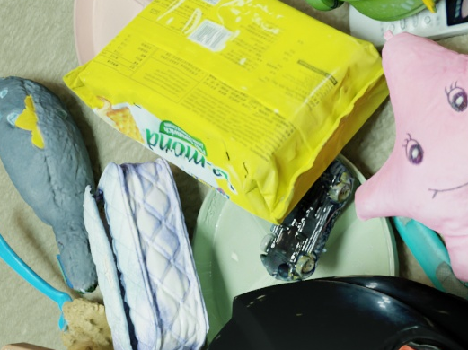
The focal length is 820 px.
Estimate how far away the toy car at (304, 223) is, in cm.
65.1
